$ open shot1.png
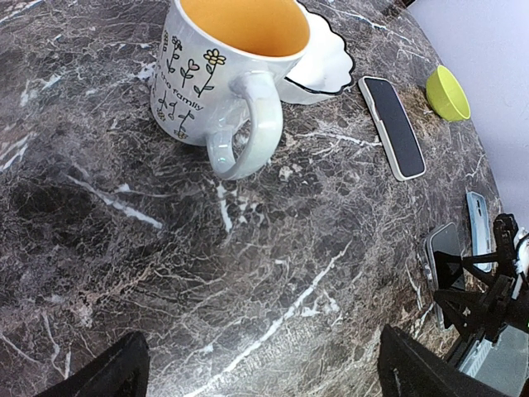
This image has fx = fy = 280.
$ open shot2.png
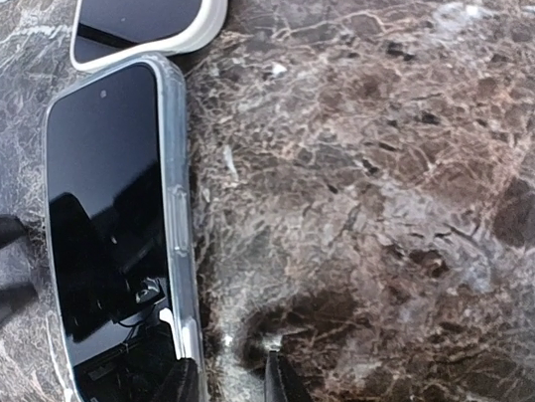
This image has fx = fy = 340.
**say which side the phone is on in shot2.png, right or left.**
left

